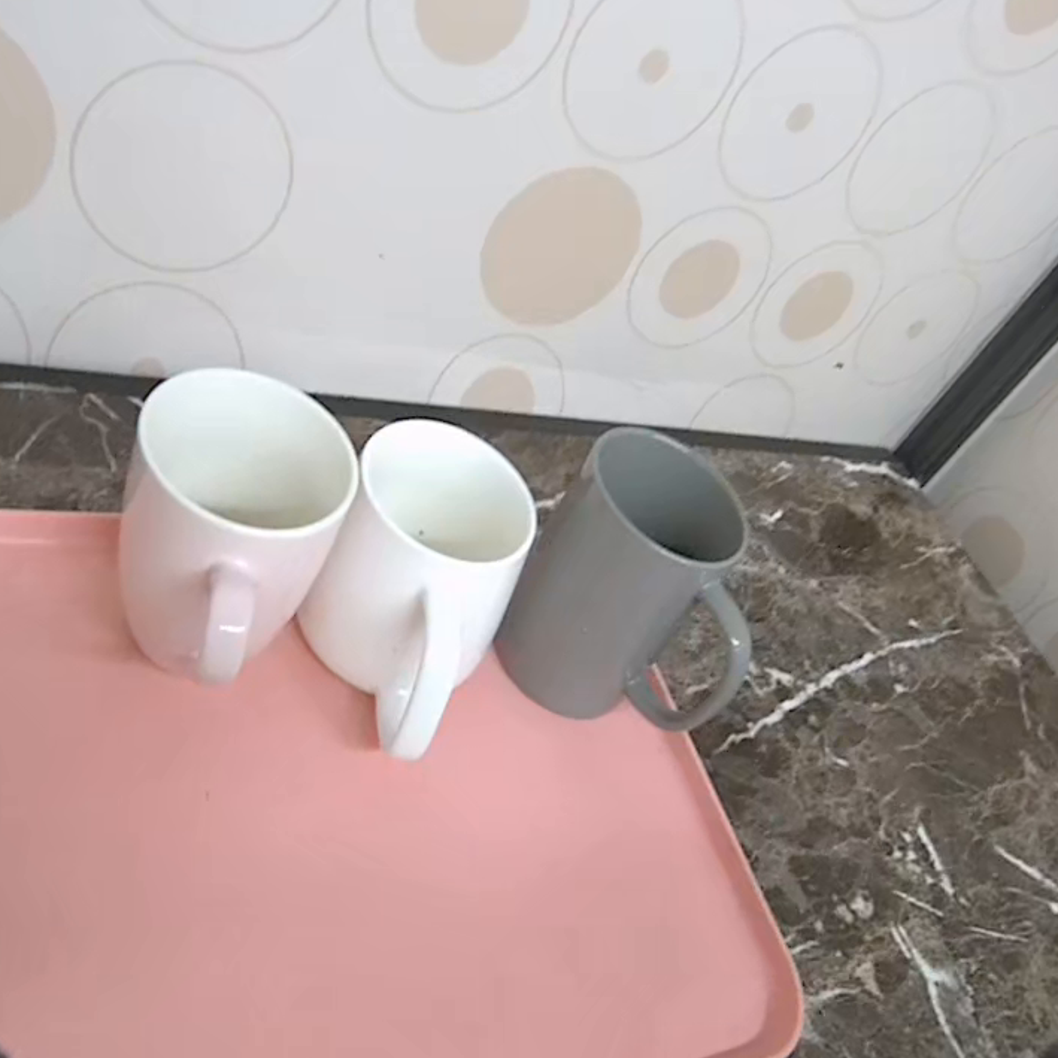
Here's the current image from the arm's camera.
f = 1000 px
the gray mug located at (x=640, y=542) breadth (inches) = 4.0
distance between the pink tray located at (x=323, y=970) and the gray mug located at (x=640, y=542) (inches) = 7.8
